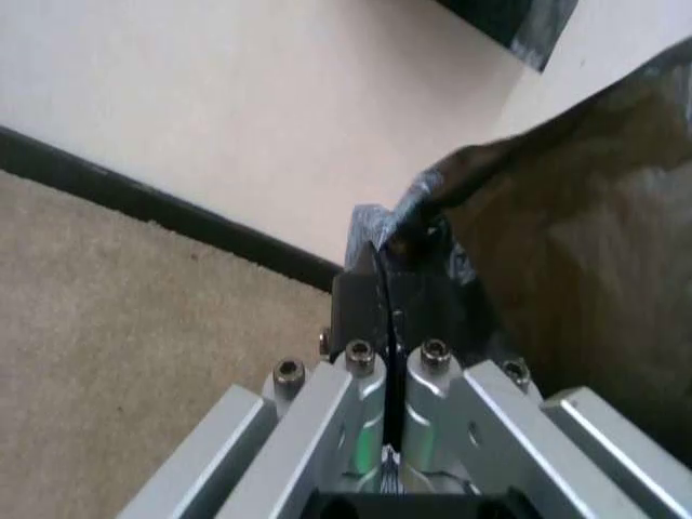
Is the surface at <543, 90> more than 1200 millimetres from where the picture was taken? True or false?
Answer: false
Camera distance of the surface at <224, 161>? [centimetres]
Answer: 52.7 centimetres
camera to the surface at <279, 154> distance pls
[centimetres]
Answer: 52.7 centimetres
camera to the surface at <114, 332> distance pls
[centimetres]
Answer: 44.7 centimetres
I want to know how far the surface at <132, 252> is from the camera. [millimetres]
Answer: 521 millimetres
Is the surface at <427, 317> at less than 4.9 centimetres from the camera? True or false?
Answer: false
